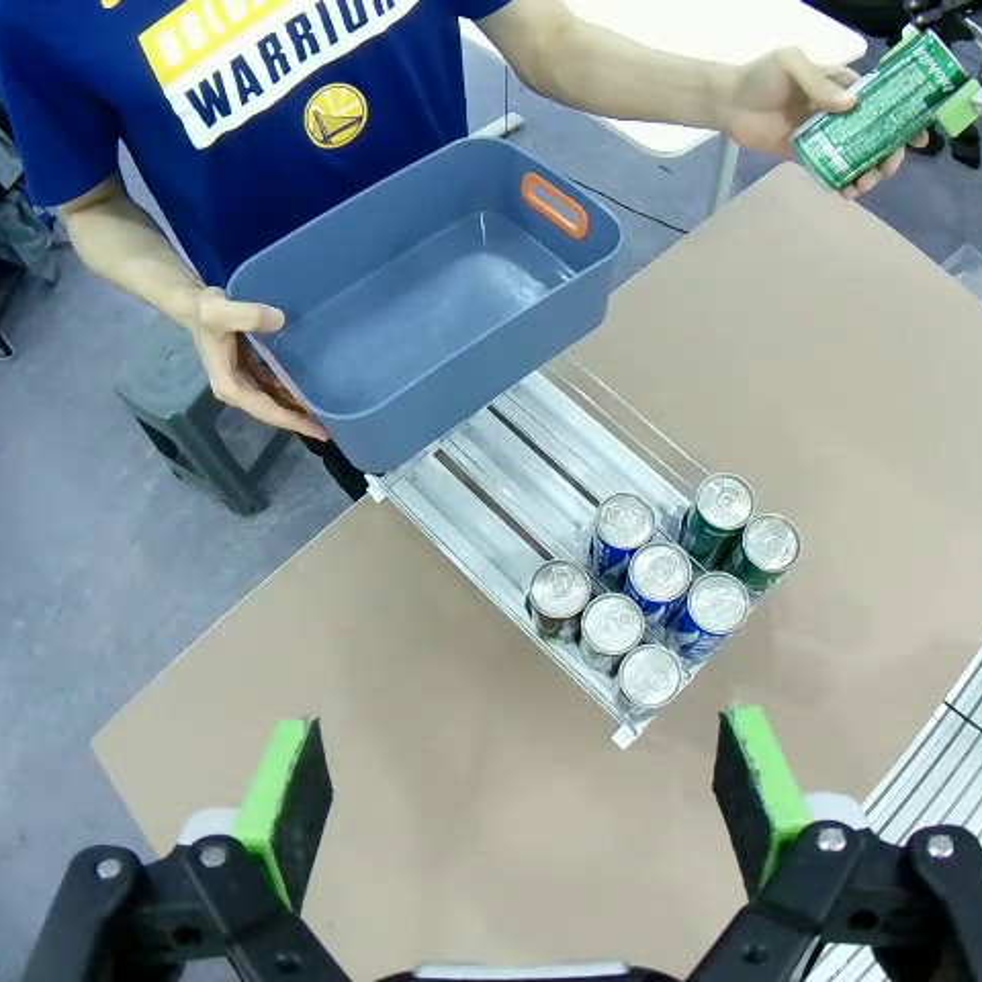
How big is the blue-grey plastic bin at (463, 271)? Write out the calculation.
Physical size ≈ 29.3 cm
Edge pixels: (290, 386), (574, 186)
Size in the image = √((574 − 290)² + (386 − 186)²) = 347 px
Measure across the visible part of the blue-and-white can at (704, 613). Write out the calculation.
Physical size ≈ 4.6 cm
Edge pixels: (688, 597), (727, 636)
Size in the image = √((727 − 688)² + (636 − 597)²) = 55 px
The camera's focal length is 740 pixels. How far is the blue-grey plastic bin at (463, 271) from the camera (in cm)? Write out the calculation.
Distance from the camera = focal length × physical size / size in the image = 740 × 29.3 / 347 = 62.5 cm
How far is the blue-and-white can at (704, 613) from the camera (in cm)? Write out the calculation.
Distance from the camera = focal length × physical size / size in the image = 740 × 4.6 / 55 = 61.9 cm
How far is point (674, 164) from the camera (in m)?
2.175
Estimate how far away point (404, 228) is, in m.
0.624
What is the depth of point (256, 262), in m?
0.545
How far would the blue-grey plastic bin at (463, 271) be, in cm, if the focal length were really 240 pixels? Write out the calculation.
Distance from the camera = focal length × physical size / size in the image = 240 × 29.3 / 347 = 20.3 cm
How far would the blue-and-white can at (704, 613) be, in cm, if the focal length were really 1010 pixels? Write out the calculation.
Distance from the camera = focal length × physical size / size in the image = 1010 × 4.6 / 55 = 84.5 cm
